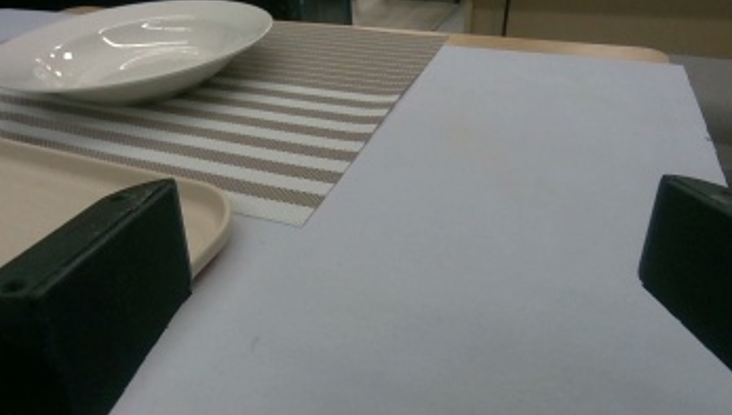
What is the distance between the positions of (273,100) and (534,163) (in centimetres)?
19.4

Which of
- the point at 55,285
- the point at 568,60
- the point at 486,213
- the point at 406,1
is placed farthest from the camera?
the point at 406,1

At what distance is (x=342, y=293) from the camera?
18.7cm

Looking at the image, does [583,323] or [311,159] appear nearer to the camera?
[583,323]

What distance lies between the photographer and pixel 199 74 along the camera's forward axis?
331mm

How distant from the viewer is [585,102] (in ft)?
1.025

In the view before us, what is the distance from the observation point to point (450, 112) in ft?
1.019

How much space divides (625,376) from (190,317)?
6.26 inches

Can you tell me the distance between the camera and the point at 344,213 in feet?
0.753

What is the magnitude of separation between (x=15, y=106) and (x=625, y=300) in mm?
429

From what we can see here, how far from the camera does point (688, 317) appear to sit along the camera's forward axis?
7.3 cm

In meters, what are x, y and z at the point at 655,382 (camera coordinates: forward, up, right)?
(0.146, -0.057, 0.094)

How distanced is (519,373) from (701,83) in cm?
236.0

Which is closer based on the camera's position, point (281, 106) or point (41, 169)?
point (41, 169)

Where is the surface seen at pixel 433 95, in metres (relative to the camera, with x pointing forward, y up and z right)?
(0.335, 0.082, 0.050)

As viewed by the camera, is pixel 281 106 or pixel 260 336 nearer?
pixel 260 336

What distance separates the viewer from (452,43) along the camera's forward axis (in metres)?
0.426

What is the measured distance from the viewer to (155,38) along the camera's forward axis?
43.0 cm

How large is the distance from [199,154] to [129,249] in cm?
22.5

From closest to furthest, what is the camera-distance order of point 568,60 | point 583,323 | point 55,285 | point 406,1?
point 55,285, point 583,323, point 568,60, point 406,1

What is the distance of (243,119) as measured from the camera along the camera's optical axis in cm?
32.0

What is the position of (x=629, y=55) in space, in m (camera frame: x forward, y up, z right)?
(0.426, 0.145, 0.252)
